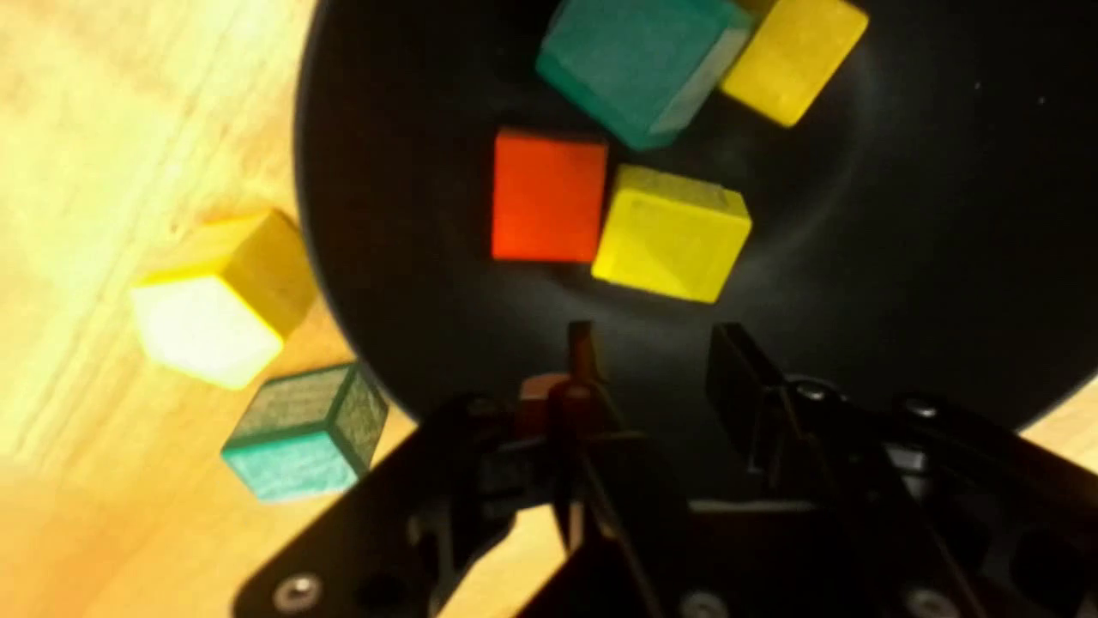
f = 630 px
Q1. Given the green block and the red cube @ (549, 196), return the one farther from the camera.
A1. red cube

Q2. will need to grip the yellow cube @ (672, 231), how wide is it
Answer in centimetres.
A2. 3.5

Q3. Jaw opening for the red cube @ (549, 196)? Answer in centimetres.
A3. 2.8

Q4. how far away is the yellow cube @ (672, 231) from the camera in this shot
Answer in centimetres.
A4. 15.7

